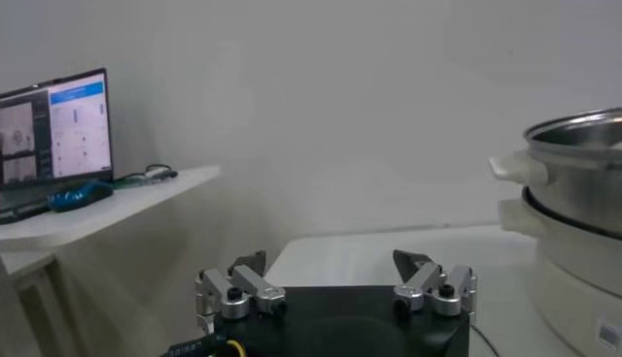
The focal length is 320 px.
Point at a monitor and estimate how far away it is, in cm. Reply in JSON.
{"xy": [54, 118], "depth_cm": 73.0}
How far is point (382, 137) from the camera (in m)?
0.661
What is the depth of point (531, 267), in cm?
47.6
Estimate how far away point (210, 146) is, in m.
0.769
